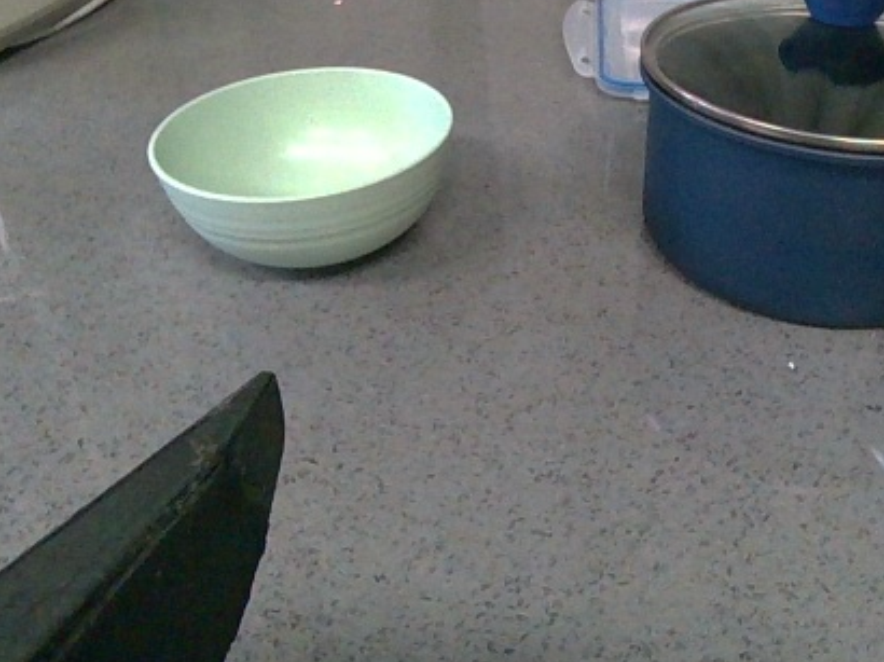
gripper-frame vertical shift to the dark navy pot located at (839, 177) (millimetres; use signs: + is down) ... 74
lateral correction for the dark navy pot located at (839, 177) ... right
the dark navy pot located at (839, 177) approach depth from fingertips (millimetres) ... 192
